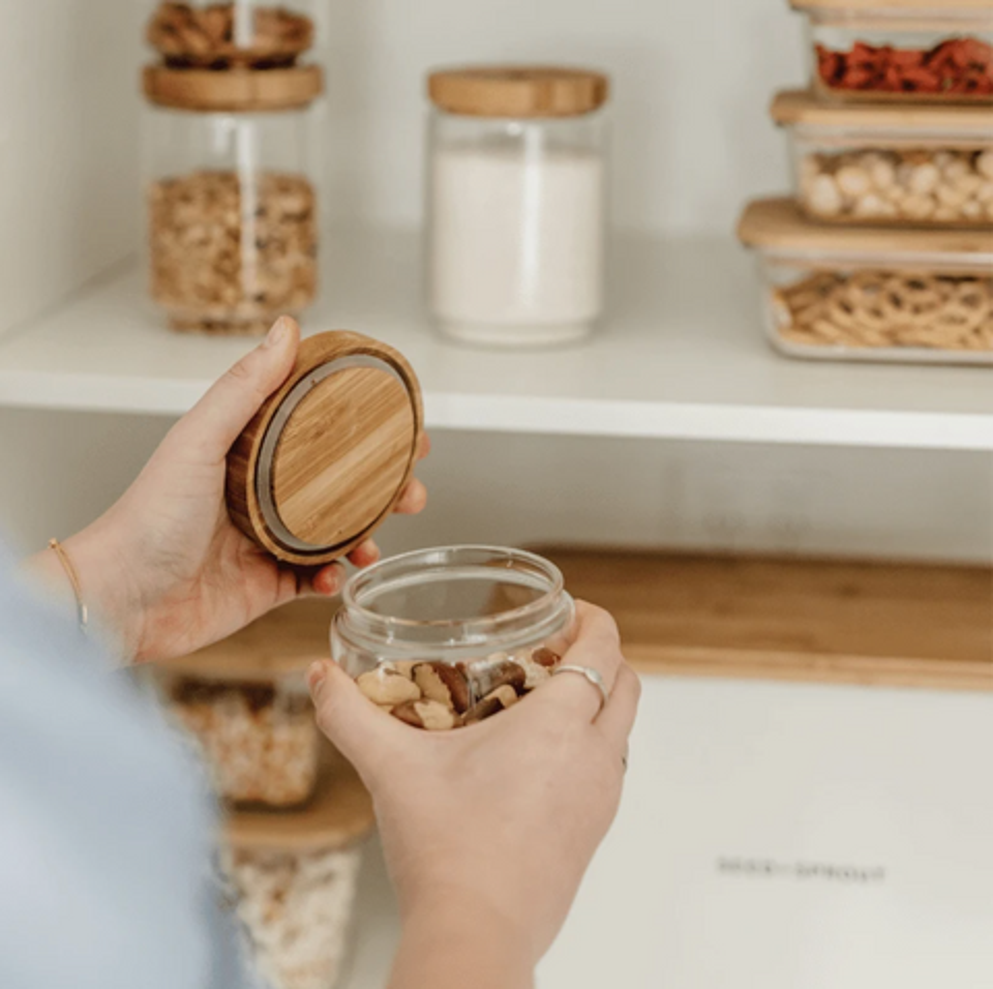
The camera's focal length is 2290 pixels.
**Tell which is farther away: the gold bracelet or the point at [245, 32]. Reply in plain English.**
The point at [245, 32], I'd say.

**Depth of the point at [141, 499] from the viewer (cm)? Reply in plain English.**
The depth is 100.7cm.

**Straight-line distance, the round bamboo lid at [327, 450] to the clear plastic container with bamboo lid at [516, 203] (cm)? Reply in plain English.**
Roughly 27.9cm in a straight line.

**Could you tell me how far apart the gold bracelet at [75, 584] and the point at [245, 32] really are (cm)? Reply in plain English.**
36.2cm

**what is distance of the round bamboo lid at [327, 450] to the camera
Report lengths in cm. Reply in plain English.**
98.6cm.

